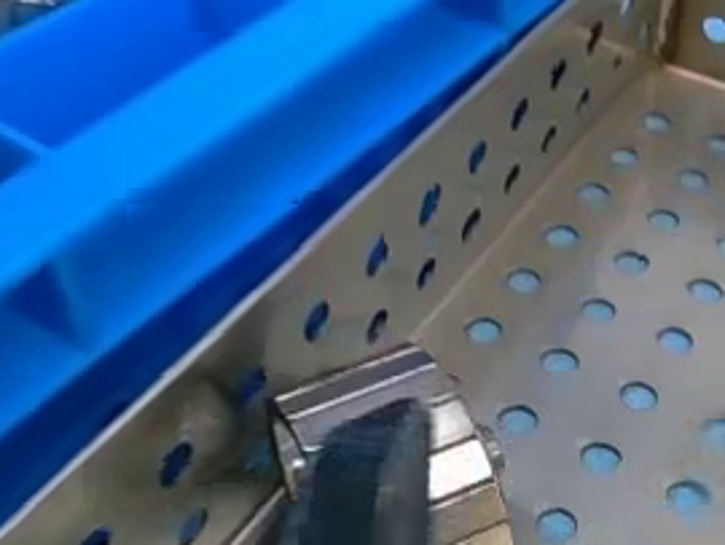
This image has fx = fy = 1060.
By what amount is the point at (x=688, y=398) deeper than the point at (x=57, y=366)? Around 40 millimetres deeper.
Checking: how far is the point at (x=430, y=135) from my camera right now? It's roughly 159 millimetres from the lens.
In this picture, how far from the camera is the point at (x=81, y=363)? That's 124 millimetres.
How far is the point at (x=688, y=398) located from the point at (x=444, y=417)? ~55 millimetres
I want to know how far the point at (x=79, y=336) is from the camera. Somewhere near 126 millimetres.
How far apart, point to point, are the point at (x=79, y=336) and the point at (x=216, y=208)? Best guess: 26 millimetres.
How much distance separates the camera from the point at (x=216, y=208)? Depth: 140 millimetres.
